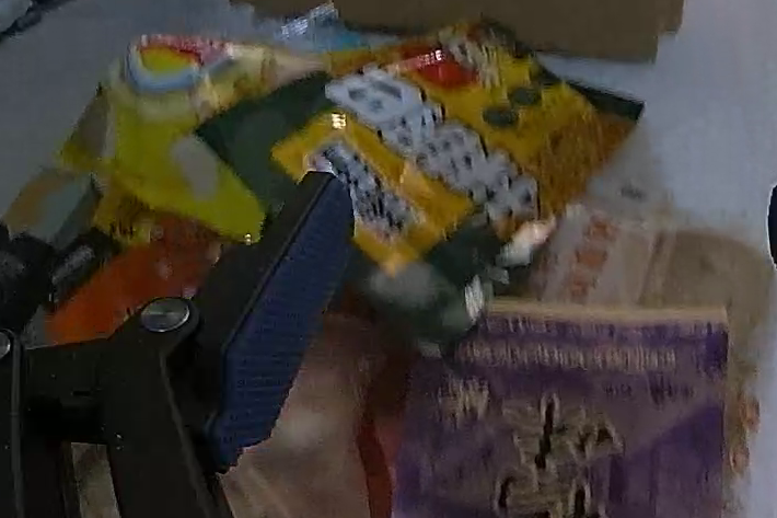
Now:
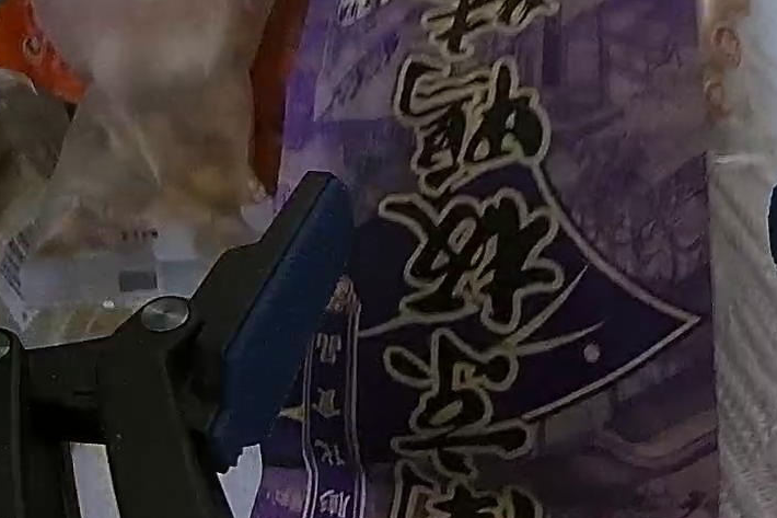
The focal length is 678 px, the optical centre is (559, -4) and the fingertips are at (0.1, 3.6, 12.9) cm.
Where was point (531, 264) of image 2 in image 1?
out of view
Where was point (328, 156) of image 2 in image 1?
out of view
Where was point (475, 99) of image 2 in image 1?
[557, 505]
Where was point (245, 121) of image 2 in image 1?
[362, 489]
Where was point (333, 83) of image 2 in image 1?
[436, 471]
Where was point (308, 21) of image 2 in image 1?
[408, 411]
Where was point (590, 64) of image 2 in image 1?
[643, 489]
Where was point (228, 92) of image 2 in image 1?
[343, 461]
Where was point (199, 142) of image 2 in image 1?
[326, 503]
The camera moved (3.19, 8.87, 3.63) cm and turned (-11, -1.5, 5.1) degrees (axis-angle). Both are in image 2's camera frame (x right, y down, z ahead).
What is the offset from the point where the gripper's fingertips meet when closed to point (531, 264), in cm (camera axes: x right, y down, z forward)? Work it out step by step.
Match in image 1: out of view, so can't triangulate
Depth by eye: about 11.8 cm
Right of the camera: about -0.5 cm
Down from the camera: about 4.9 cm
From the fingertips = (right, down, depth) - fingertips = (-0.5, 4.9, 11.8) - (0.1, 3.6, 12.9) = (-0.6, 1.3, -1.1) cm
Between the fingers? yes
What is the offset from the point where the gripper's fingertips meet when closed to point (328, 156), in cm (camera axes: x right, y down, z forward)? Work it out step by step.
Match in image 1: out of view, so can't triangulate
Depth by eye: about 14.0 cm
Right of the camera: about -5.1 cm
Down from the camera: about 3.5 cm
From the fingertips = (right, down, depth) - fingertips = (-5.1, 3.5, 14.0) - (0.1, 3.6, 12.9) = (-5.2, -0.1, 1.1) cm
Between the fingers? no
